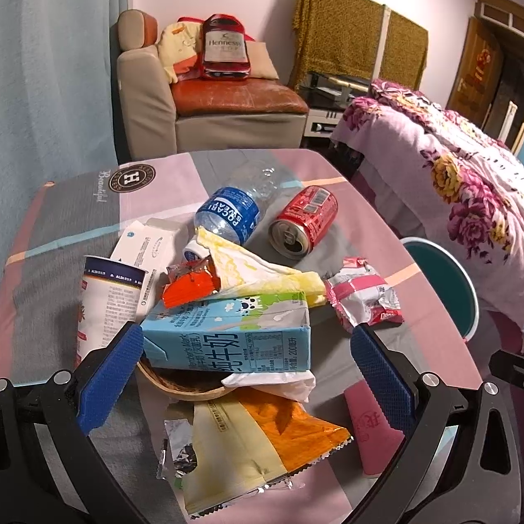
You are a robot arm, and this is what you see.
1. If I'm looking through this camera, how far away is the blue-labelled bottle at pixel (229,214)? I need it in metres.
0.254 m from the camera.
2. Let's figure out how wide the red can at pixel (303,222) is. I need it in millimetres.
55 mm
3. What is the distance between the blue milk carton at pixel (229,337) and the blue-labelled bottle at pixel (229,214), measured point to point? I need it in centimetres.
Approximately 13.7 cm.
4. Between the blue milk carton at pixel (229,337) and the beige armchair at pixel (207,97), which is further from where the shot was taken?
The beige armchair, it's more distant.
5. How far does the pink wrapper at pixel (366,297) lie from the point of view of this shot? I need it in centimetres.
21.2 cm from the camera.
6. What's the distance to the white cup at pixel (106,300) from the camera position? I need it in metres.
It's about 0.167 m away.
